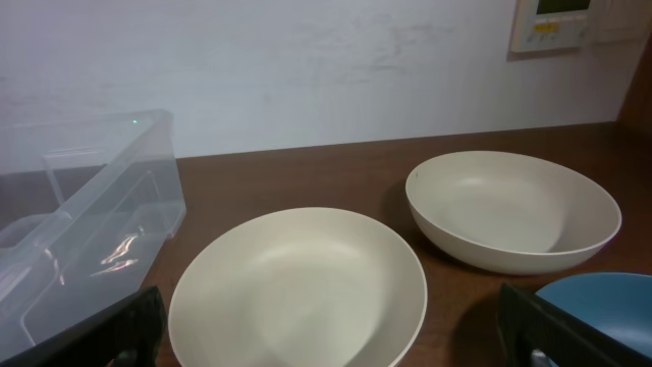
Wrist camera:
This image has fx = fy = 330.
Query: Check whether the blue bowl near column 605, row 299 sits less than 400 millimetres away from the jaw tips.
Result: yes
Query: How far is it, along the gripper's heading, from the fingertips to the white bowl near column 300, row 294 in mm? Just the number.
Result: 168
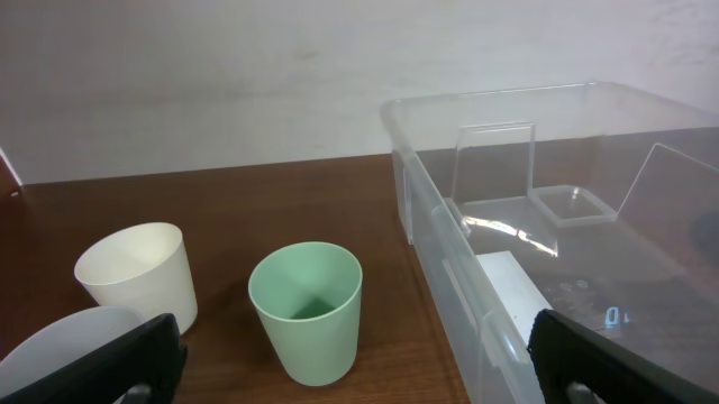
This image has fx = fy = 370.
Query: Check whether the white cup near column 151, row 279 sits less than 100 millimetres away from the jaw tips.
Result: no
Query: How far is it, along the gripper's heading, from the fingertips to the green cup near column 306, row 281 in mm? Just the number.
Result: 163
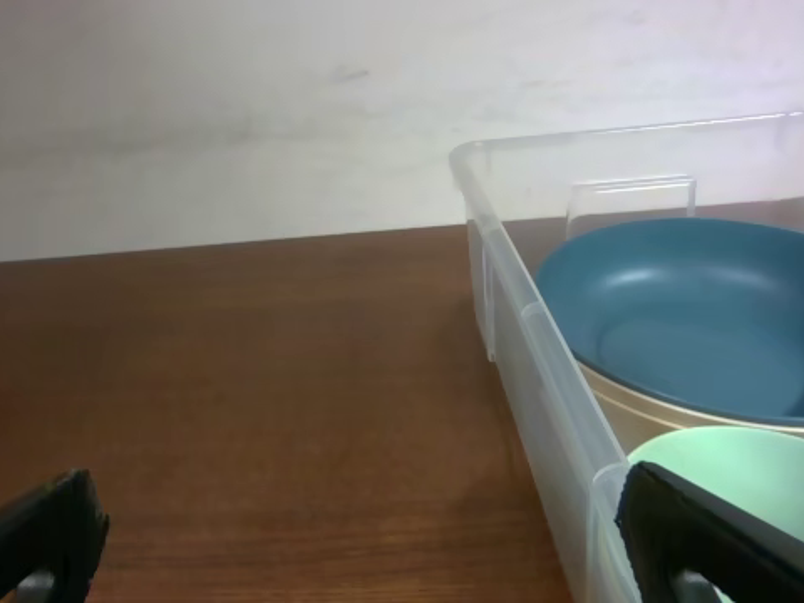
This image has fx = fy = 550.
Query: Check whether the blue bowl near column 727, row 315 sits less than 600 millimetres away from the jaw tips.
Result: yes
